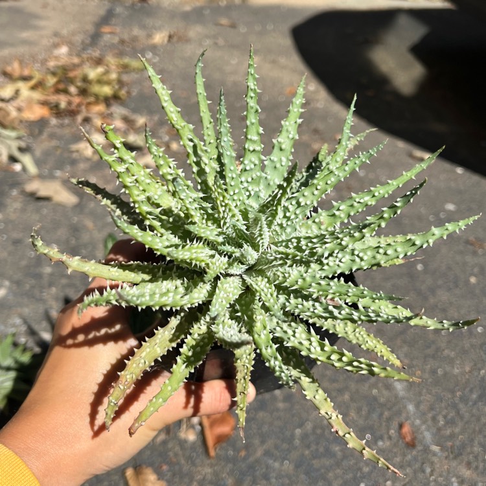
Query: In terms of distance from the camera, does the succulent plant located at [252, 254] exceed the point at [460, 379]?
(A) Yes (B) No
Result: (B)
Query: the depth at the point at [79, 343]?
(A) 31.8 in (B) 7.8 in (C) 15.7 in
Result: (C)
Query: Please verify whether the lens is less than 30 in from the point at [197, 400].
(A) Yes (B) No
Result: (A)
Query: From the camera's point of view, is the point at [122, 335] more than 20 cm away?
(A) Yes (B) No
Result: (A)
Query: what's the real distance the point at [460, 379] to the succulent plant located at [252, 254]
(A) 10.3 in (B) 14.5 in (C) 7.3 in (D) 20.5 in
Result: (A)
